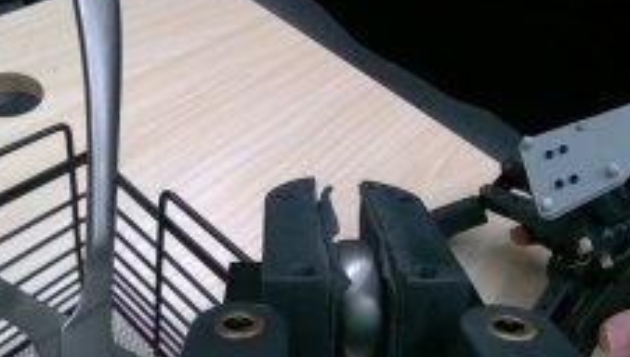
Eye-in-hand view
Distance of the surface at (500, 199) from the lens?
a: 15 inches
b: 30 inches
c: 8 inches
a
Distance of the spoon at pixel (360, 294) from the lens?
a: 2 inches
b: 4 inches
b
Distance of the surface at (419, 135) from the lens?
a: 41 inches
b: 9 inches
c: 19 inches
c
